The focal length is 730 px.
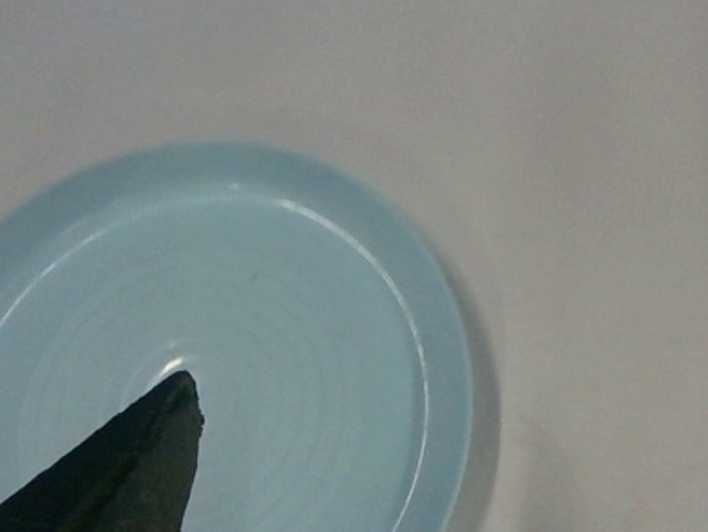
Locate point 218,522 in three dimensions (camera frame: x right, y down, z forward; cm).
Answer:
(-4.1, 7.9, 23.3)

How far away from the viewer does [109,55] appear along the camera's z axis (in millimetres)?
317

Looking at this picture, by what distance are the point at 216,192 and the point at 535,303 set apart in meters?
0.126

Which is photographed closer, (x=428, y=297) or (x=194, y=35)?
(x=428, y=297)

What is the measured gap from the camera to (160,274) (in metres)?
0.269

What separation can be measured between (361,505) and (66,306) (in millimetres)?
125

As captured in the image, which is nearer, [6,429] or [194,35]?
[6,429]

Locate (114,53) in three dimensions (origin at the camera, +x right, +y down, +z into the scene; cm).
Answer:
(-10.1, -9.1, 31.6)

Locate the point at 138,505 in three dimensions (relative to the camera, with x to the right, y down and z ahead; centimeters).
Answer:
(-2.4, 2.7, 8.6)

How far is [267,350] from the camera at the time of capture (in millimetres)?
254

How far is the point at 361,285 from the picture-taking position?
10.23 inches

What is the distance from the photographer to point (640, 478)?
22.6cm

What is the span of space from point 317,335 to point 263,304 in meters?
0.023

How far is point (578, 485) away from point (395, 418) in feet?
0.204

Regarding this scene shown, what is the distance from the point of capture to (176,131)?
296 millimetres

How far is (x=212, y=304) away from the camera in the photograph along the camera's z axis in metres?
0.263

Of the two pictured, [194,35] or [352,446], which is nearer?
[352,446]

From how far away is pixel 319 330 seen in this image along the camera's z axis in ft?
0.836

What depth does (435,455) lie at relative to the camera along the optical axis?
9.16 inches

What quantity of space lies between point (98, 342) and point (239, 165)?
3.21 inches

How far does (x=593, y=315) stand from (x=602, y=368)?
19 millimetres
